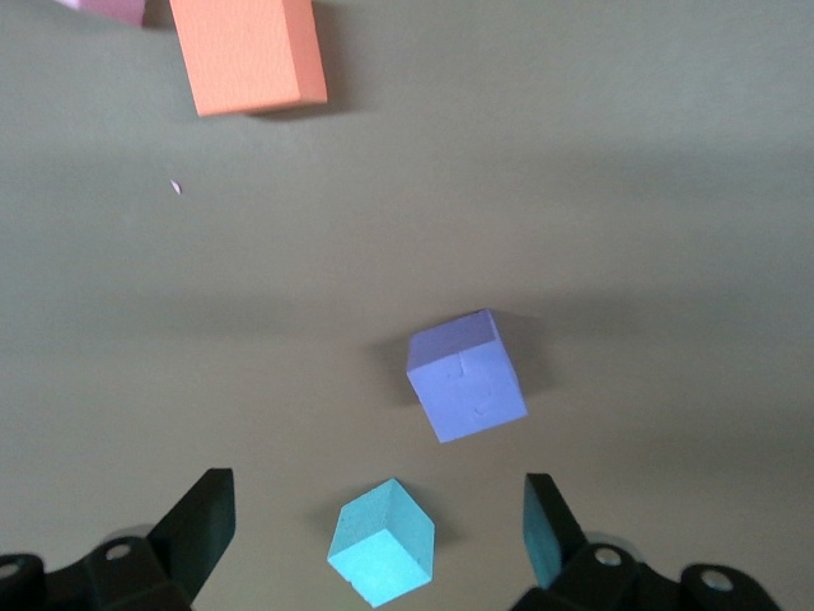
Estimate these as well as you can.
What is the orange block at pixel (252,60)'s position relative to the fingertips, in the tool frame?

2.9 inches left, 7.3 inches up, 4.3 inches forward

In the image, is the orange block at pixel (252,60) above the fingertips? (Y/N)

Y

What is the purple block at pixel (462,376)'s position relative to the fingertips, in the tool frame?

1.7 inches right, 0.4 inches up, 5.7 inches forward

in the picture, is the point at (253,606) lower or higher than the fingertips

lower

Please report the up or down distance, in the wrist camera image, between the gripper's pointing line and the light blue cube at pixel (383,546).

5.2 inches down

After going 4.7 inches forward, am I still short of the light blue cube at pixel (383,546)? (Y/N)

Y

